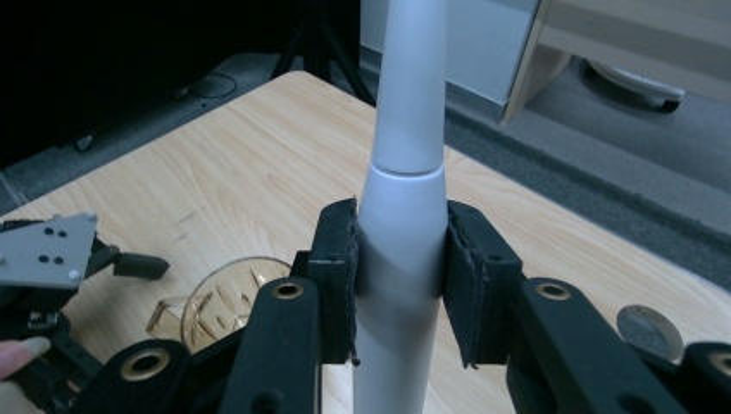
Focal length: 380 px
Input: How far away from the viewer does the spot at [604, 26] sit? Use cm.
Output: 108.2
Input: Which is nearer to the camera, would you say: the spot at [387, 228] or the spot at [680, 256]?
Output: spot at [387, 228]
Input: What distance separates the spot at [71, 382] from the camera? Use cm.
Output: 24.4
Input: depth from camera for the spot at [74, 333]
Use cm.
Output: 31.3
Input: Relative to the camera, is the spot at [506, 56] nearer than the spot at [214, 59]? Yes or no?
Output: Yes.
